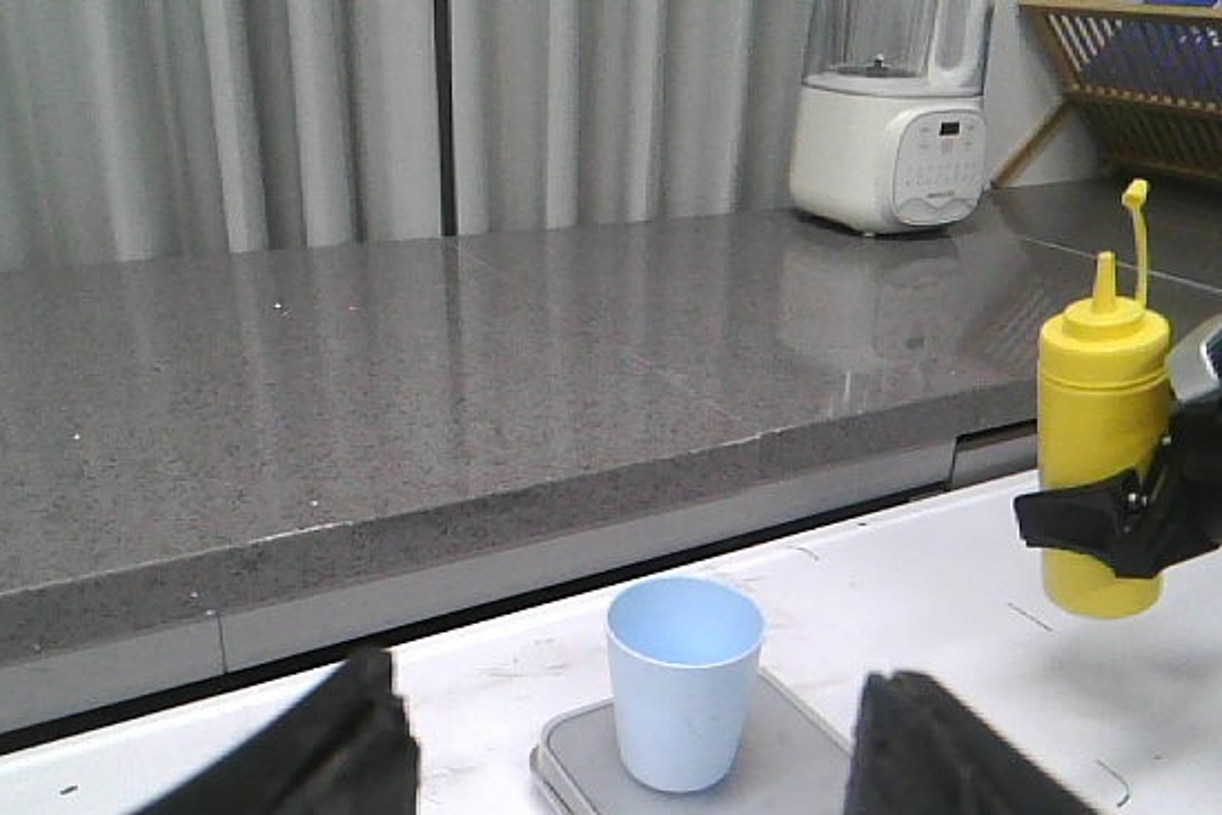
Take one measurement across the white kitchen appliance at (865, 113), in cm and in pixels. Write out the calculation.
True span ≈ 22.1 cm
Edge pixels: (797, 111), (982, 119)
Span in pixels = √((982 - 797)² + (119 - 111)²) = 185 px
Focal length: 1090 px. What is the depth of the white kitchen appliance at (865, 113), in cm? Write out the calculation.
Depth = focal length · true span / span in pixels = 1090 · 22.1 / 185 = 130.2 cm
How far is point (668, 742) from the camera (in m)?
0.508
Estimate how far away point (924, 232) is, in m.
1.395
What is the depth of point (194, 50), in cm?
108.1
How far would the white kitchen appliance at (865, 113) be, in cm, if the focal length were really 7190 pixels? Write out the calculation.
Depth = focal length · true span / span in pixels = 7190 · 22.1 / 185 = 858.9 cm
